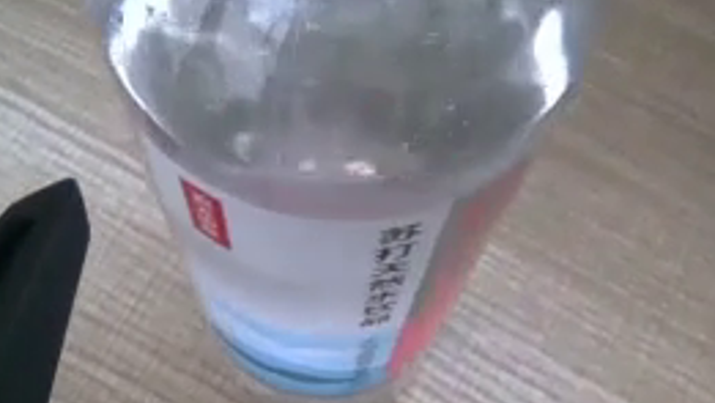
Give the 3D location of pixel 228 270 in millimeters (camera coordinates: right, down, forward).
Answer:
(-18, 10, 122)

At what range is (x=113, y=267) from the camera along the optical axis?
0.247m

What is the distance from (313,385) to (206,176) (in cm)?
9.4

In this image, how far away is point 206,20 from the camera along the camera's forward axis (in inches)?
3.34

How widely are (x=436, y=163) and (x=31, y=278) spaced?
49 mm

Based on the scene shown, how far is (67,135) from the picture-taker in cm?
26.0

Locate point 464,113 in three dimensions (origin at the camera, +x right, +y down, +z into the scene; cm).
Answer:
(1.0, -0.8, 8.8)

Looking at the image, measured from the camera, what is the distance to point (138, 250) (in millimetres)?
249

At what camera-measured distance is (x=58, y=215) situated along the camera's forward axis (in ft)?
0.368

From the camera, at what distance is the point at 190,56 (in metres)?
0.087

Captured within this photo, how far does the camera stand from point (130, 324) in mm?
241

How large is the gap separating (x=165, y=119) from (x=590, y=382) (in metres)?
0.181

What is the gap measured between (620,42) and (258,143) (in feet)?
0.719

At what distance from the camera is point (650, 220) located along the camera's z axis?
26.1cm

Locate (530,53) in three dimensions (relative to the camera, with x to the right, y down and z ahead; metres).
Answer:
(0.017, -0.014, 0.088)

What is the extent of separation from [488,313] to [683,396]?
0.189 feet

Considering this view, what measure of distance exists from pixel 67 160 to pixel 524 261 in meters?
0.134

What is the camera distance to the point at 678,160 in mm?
269
